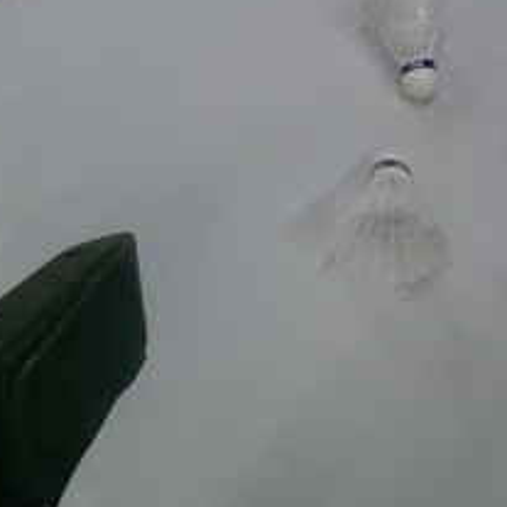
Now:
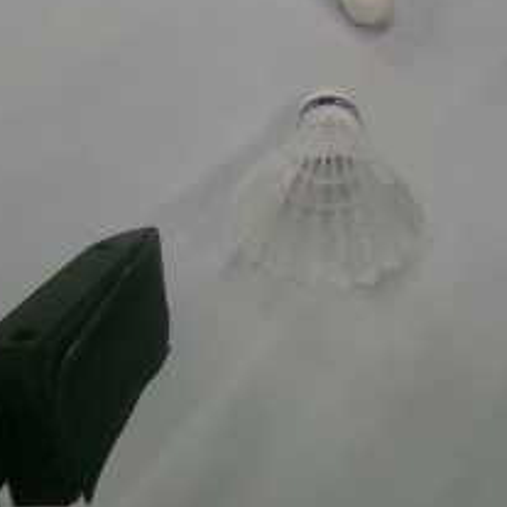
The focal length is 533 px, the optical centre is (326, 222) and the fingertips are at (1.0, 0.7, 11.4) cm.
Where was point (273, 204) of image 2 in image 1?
[352, 227]
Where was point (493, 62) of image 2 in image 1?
out of view
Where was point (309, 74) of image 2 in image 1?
[376, 135]
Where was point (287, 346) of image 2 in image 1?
[357, 319]
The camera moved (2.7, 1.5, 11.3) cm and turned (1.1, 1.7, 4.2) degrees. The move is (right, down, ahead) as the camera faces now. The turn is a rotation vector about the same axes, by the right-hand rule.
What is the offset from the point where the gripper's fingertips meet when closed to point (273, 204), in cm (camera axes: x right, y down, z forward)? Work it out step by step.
Same point in image 1: (352, 227)
Lens distortion: small
Without the rotation = (352, 227) rotated by (-1.1, -1.7, -4.2) degrees = (337, 236)
Disparity in x = 337 - 273 = 64 px
Pixels from centre = 337 - 326 = 11 px
Depth = (focal length * move right - pixels from centre * move ahead) / disparity = (533 * 2.7 - 11 * 11.3) / 64 = (1439.1 - 124.3) / 64 = 1314.8 / 64 = 20.5 cm
Right of the camera = (x - centre x) * depth / focal length = (273 - 326) * 20.5 / 533 = -2.0 cm
Down from the camera = (y - centre y) * depth / focal length = (204 - 222) * 20.5 / 533 = -0.7 cm
From the fingertips = (right, down, depth) - fingertips = (-2.0, -0.7, 20.5) - (1.0, 0.7, 11.4) = (-3.0, -1.4, 9.1) cm
Between the fingers? no
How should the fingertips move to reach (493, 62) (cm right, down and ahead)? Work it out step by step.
Same point in image 1: out of view, so can't triangulate
Depth by eye ≈ 28.2 cm
Right of the camera = (x - centre x) * depth / focal length = (493 - 326) * 28.2 / 533 = 8.8 cm
Down from the camera = (y - centre y) * depth / focal length = (62 - 222) * 28.2 / 533 = -8.5 cm
From the fingertips = (right, down, depth) - fingertips = (8.8, -8.5, 28.2) - (1.0, 0.7, 11.4) = (7.8, -9.2, 16.8) cm
Between the fingers? no
